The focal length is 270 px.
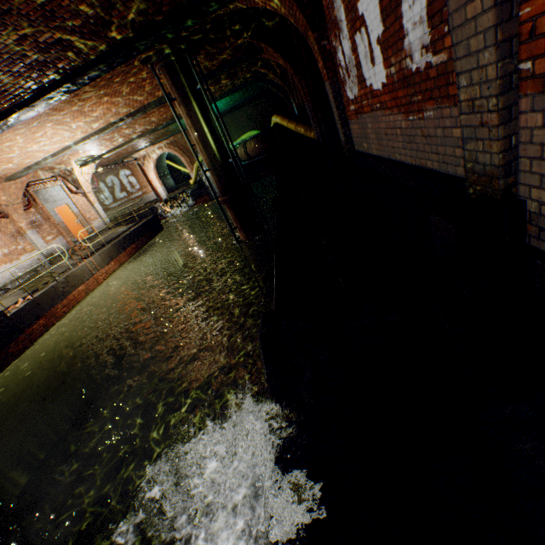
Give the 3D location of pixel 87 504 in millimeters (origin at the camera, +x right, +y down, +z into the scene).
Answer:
(-5323, 6669, 7832)

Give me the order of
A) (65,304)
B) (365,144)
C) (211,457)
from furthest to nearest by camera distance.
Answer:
(65,304)
(211,457)
(365,144)

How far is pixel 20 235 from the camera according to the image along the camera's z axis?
12.7m

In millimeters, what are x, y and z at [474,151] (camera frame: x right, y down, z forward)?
(1579, -947, 2127)

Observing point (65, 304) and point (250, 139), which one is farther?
point (250, 139)

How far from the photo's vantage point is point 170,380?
37.6 feet

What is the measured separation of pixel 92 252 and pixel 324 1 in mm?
14753

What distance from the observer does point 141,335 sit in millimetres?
14430

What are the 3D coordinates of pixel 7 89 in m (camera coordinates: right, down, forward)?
(-5.43, -3.74, 5.58)

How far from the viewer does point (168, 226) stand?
25.8 meters

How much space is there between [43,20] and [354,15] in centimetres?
498

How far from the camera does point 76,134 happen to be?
10.4m

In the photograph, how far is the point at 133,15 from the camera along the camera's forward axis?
199 inches

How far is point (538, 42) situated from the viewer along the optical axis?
4.82 feet

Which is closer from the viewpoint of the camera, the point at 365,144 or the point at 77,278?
the point at 365,144

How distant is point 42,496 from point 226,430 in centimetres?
568

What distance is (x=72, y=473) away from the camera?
28.4 feet

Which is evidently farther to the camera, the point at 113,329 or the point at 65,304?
the point at 113,329

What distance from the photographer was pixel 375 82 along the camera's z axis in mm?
4004

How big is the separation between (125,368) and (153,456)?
4973 millimetres

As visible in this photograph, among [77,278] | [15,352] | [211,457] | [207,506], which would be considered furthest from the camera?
[77,278]

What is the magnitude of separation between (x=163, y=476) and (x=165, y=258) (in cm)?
1431

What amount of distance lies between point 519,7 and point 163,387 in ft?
42.2
